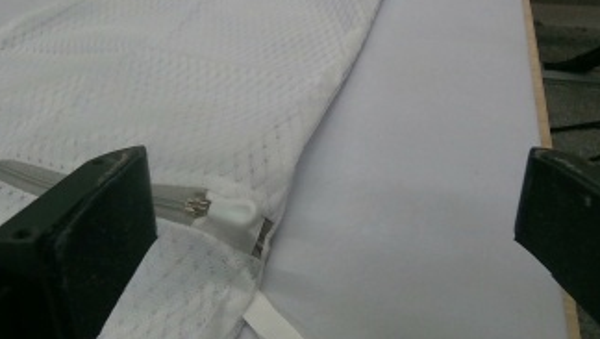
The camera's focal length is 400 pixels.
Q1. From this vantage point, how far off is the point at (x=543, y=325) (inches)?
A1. 5.1in

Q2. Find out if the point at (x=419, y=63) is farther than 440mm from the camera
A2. no

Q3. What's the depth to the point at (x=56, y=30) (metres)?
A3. 0.332m

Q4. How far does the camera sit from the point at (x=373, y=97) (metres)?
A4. 0.218m

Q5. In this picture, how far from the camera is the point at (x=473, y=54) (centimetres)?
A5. 23.0cm

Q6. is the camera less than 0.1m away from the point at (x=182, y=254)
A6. no

